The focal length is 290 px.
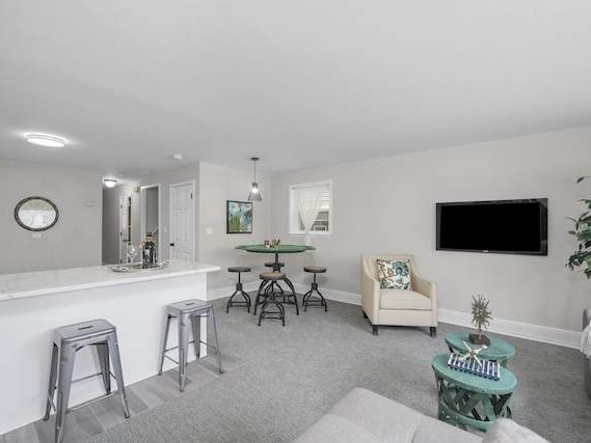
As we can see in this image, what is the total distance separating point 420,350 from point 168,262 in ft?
9.23

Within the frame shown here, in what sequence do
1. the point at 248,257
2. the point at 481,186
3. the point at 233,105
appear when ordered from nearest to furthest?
the point at 233,105, the point at 481,186, the point at 248,257

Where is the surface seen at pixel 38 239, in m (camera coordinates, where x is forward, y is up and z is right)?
(5.05, -0.31, -4.58)

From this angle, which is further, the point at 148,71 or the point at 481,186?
the point at 481,186

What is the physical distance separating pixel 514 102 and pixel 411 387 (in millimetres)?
2621

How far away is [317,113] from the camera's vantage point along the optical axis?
2.85m

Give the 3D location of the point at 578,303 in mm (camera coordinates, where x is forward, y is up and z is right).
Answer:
(3255, -902, 3103)

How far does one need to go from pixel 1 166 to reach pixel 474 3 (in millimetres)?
6586

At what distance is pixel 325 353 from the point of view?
119 inches

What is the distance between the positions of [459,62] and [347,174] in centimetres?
307

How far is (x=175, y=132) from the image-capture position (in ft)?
11.1

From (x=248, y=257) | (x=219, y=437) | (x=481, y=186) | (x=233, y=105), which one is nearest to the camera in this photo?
(x=219, y=437)

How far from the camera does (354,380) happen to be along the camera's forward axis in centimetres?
249

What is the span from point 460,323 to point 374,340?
1.41 metres

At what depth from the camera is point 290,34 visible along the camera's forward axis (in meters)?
1.68

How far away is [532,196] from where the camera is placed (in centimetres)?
350

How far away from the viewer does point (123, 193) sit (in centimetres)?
740

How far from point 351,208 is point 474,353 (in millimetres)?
3250

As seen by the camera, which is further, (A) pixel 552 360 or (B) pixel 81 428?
(A) pixel 552 360

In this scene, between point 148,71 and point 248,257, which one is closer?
point 148,71

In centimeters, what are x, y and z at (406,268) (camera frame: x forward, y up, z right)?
(401, -64, 152)

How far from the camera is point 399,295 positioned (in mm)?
3582

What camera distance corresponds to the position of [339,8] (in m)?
1.49
